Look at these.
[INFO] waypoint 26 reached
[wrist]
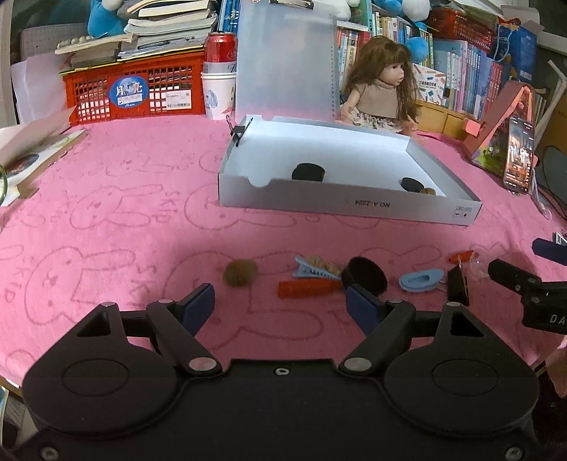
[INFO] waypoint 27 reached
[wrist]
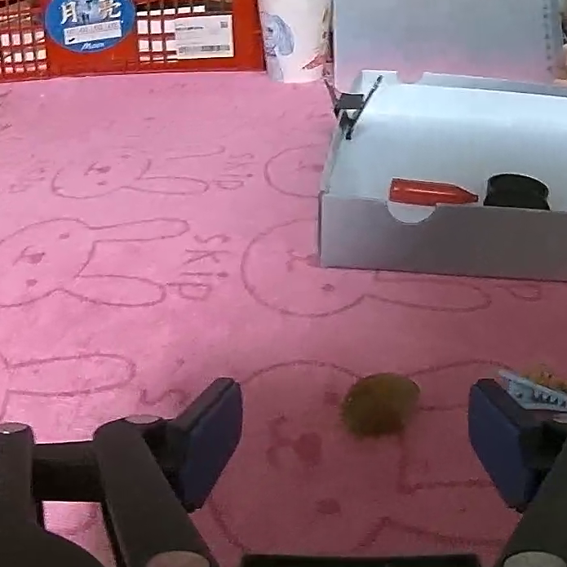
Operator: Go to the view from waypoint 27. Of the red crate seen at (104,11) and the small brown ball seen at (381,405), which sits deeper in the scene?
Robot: The red crate.
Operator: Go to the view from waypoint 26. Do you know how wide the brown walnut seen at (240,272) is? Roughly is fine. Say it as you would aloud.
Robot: Two centimetres.
